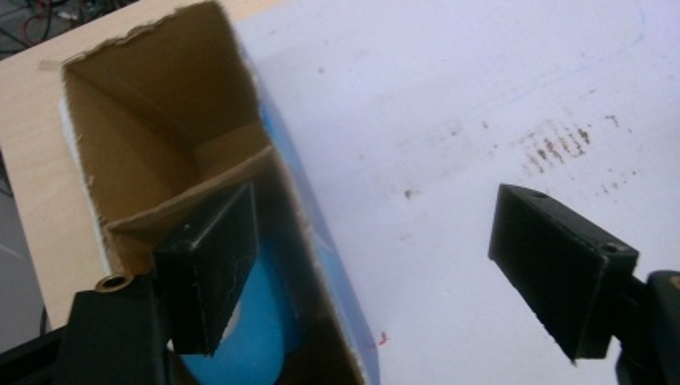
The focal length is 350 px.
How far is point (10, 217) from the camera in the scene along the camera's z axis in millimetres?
1097

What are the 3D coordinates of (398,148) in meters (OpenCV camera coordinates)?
(0.057, -0.044, 0.341)

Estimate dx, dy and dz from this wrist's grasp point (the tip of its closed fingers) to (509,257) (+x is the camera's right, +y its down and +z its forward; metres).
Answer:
(0.037, 0.010, -0.018)

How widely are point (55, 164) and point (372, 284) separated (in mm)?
369

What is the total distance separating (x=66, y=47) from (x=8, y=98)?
0.286 ft

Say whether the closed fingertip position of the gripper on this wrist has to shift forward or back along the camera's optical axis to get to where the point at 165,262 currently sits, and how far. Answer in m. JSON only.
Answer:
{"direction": "back", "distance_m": 0.044}

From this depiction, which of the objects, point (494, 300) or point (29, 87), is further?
point (29, 87)

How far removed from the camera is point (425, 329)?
314mm

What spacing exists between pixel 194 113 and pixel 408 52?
217 mm

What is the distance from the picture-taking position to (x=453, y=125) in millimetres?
342

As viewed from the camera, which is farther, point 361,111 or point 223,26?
point 361,111

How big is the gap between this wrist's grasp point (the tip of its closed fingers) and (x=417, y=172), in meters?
0.23

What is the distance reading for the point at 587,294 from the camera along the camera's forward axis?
0.07 metres

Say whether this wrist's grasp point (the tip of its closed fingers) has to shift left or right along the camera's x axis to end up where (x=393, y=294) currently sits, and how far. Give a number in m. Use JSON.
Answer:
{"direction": "right", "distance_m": 0.039}

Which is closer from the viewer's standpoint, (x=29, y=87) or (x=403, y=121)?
(x=403, y=121)

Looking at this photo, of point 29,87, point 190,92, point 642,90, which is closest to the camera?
point 190,92

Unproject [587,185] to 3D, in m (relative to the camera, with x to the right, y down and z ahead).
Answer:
(0.234, -0.007, 0.327)

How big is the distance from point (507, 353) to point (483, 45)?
297 millimetres

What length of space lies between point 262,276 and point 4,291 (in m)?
1.35

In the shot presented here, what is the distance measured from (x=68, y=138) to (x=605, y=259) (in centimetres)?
47.9

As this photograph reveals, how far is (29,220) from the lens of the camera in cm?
37.7

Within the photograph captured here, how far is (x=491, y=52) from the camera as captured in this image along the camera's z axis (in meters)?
0.35

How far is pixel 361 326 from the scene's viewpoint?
26.8cm

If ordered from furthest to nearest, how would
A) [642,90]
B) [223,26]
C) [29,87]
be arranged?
[29,87]
[642,90]
[223,26]

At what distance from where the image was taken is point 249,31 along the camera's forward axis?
1.221 feet

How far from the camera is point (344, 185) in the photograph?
0.34m

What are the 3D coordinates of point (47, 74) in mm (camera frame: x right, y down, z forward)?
(-339, -137, 399)
